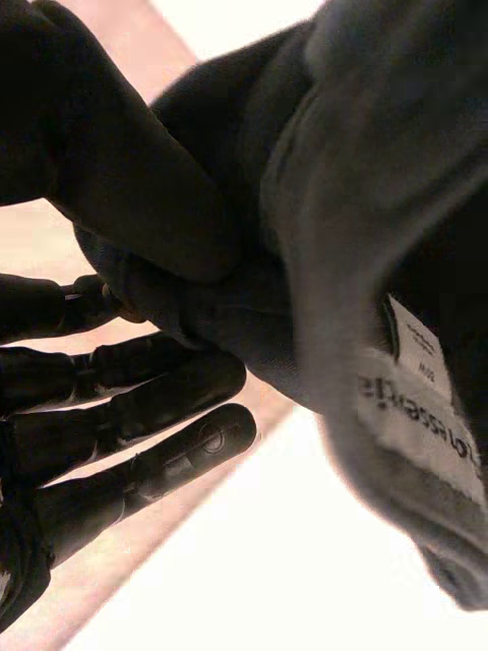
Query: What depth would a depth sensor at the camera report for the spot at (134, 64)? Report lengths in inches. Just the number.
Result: 22.5
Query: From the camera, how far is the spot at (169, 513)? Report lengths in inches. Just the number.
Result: 27.6
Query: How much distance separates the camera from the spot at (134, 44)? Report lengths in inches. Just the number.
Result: 22.4
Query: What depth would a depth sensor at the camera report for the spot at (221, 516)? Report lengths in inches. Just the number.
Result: 25.7
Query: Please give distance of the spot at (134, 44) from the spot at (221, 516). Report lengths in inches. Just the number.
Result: 28.9
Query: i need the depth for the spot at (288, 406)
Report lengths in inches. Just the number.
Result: 27.2
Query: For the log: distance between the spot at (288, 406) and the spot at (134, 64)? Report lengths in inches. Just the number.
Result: 22.8
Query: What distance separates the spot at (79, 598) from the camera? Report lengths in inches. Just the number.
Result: 26.2
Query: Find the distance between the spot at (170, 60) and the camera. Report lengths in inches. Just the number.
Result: 22.9
